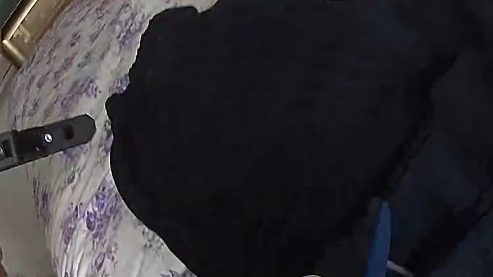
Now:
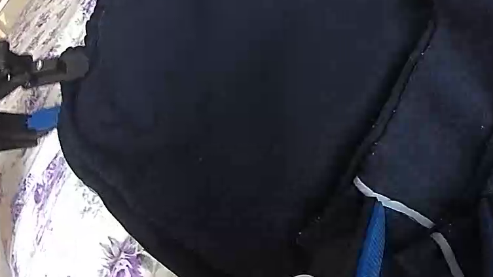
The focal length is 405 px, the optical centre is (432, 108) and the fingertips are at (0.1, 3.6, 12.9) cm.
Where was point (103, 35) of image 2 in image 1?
[147, 86]
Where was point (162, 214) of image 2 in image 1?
[216, 257]
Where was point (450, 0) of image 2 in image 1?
[445, 105]
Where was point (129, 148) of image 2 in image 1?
[180, 198]
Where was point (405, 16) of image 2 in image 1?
[407, 106]
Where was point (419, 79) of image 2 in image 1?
[417, 165]
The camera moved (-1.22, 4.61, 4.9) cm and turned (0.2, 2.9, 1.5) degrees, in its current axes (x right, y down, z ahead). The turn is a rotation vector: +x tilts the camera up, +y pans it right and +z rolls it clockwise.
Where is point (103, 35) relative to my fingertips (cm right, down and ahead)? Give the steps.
Same point in image 1: (147, 86)
Lens distortion: too large to triangulate
Depth ≈ 20.3 cm
Right of the camera ≈ -22.4 cm
Down from the camera ≈ -5.0 cm
From the fingertips = (right, down, depth) - fingertips = (-22.4, -5.0, 20.3) - (0.1, 3.6, 12.9) = (-22.5, -8.6, 7.4) cm
Between the fingers? no
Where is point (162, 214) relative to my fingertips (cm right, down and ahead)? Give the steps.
Same point in image 1: (216, 257)
Lens distortion: too large to triangulate
Depth ≈ 14.4 cm
Right of the camera ≈ -11.9 cm
Down from the camera ≈ 4.6 cm
From the fingertips = (right, down, depth) - fingertips = (-11.9, 4.6, 14.4) - (0.1, 3.6, 12.9) = (-12.0, 1.0, 1.5) cm
Between the fingers? no
